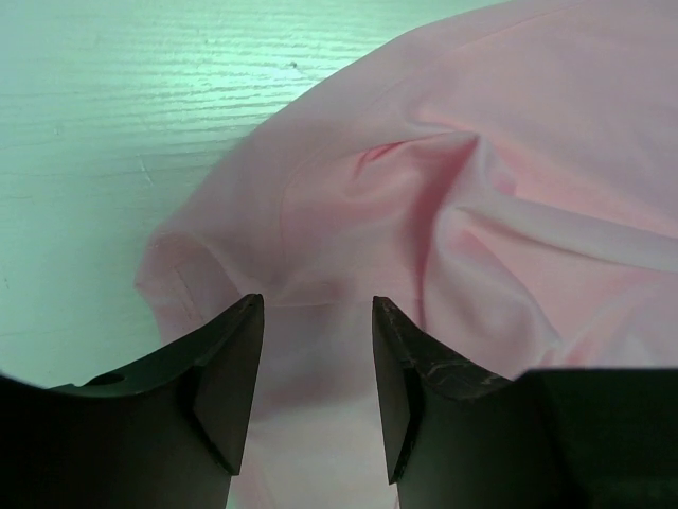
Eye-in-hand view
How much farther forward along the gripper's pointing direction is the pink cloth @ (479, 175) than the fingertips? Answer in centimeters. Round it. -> Around 6 centimeters
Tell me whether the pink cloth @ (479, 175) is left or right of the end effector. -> Right
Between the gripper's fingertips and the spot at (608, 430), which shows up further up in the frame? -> The gripper's fingertips
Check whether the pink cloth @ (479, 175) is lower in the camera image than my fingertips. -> No
